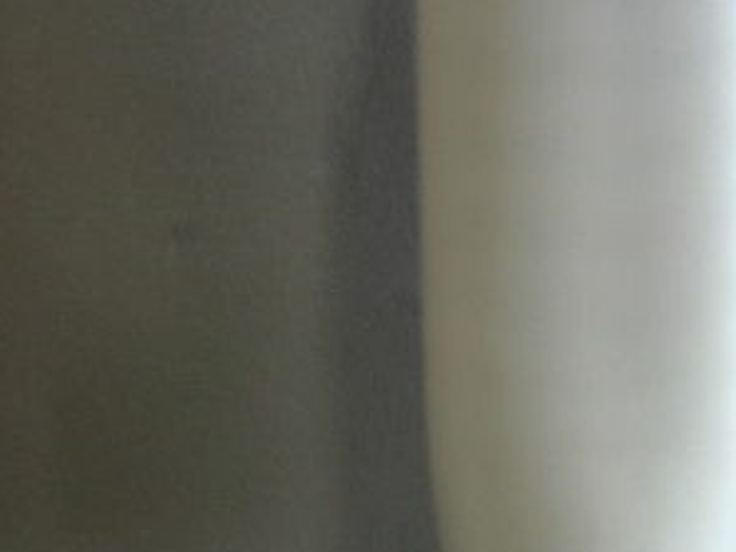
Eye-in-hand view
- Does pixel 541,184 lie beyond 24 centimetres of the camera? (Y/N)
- N
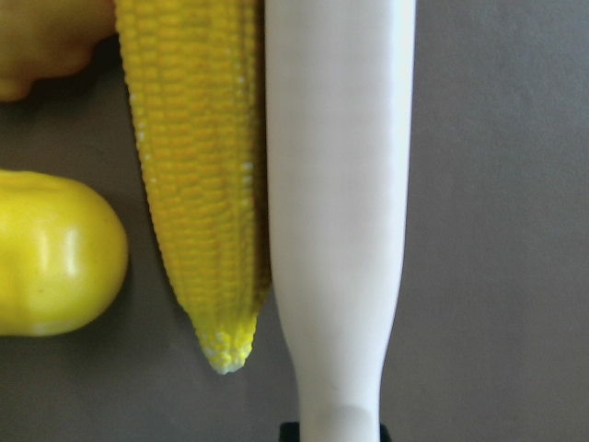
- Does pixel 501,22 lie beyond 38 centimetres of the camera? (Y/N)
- N
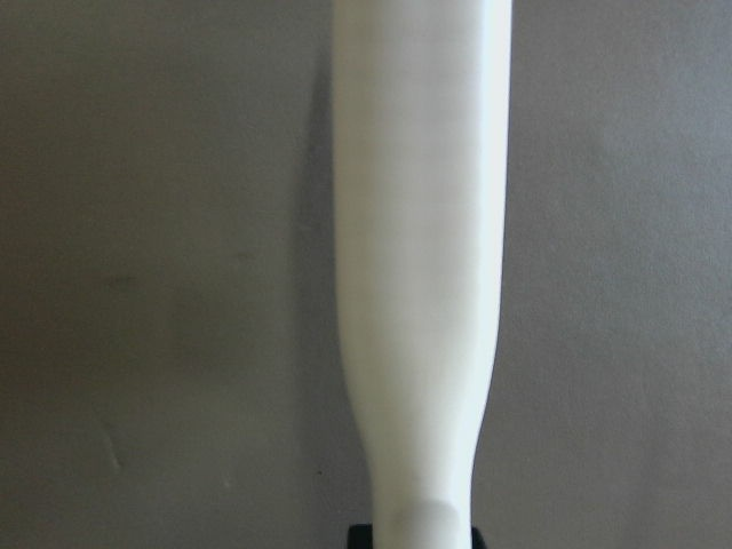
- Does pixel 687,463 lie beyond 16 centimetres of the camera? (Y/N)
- Y
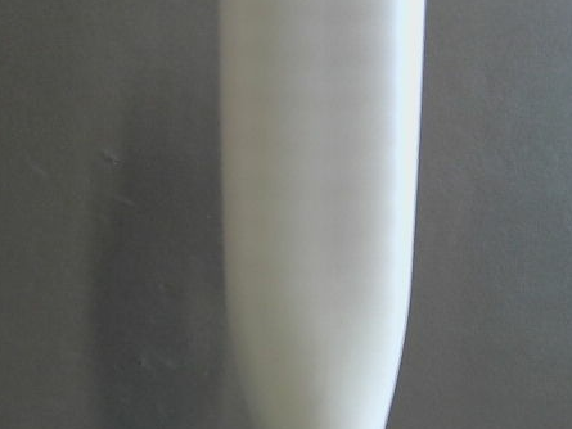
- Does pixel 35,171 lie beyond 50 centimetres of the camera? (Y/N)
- N
